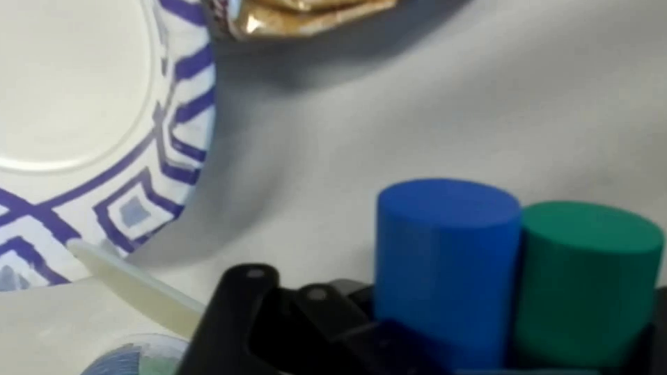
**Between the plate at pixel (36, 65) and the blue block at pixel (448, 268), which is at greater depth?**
The plate.

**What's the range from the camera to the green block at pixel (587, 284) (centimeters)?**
About 10.0 cm.

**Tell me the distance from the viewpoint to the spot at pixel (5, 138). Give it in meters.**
About 0.190 m.

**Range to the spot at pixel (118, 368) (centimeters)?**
About 20.2 cm.

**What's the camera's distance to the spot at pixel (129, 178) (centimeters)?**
About 17.8 cm.

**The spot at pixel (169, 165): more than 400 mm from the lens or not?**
No.

